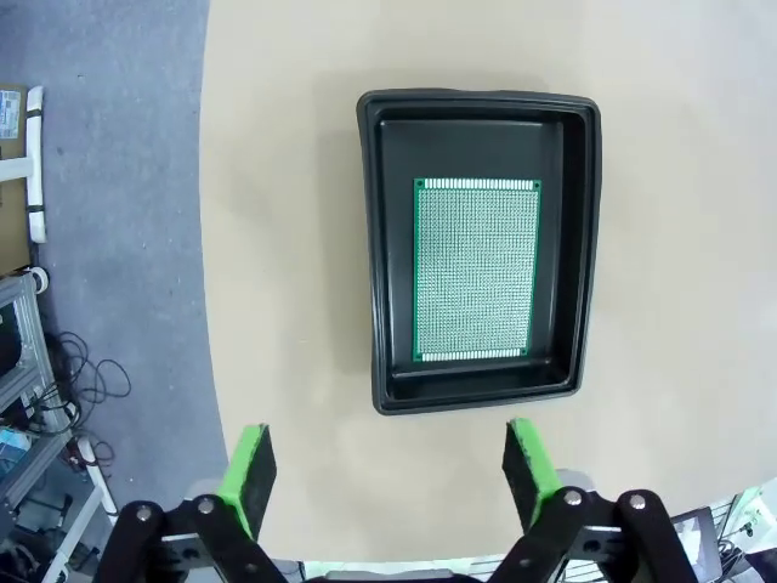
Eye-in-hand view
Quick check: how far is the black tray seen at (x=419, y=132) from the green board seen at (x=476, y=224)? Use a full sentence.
The distance from the black tray seen at (x=419, y=132) to the green board seen at (x=476, y=224) is 6.5 cm.
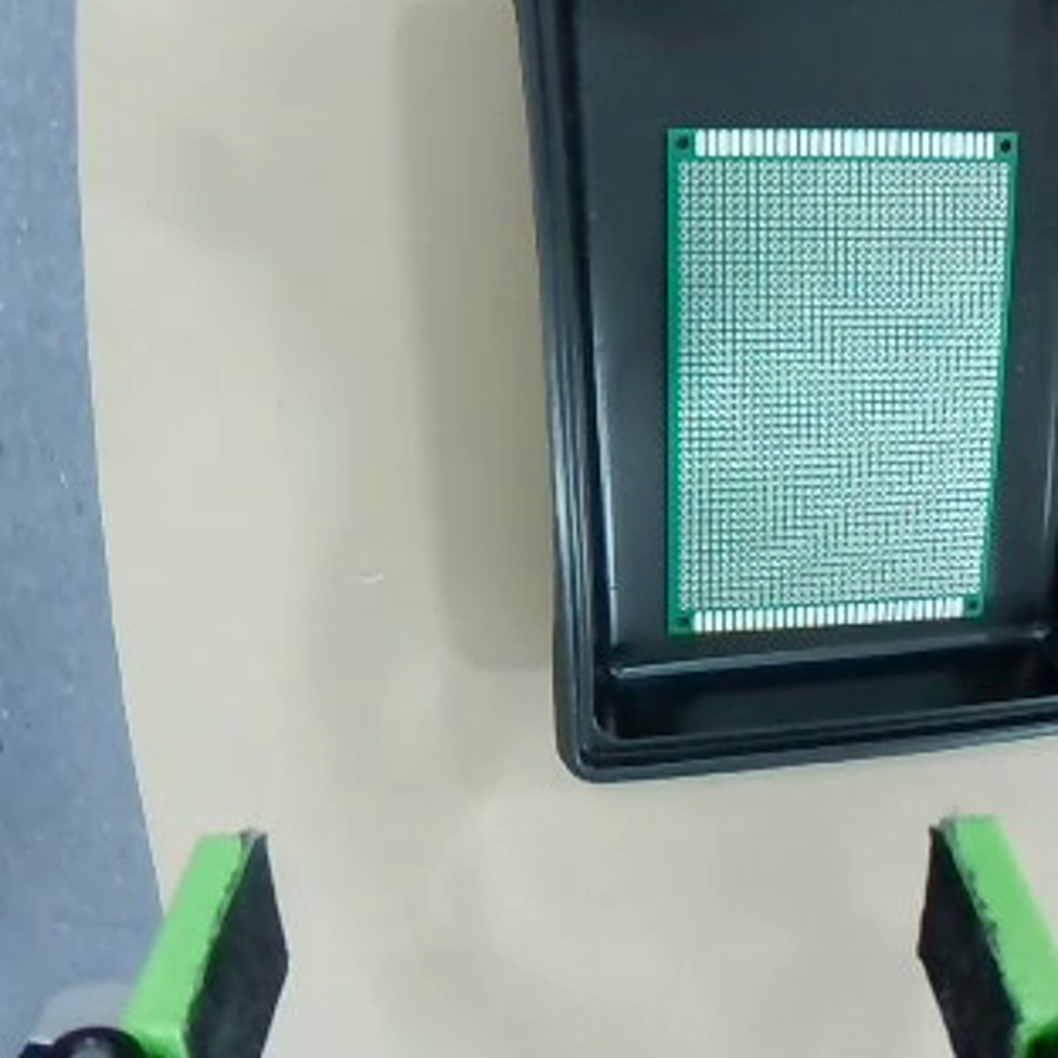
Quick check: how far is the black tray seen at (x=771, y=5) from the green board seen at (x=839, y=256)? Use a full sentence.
The distance from the black tray seen at (x=771, y=5) to the green board seen at (x=839, y=256) is 5.7 cm.
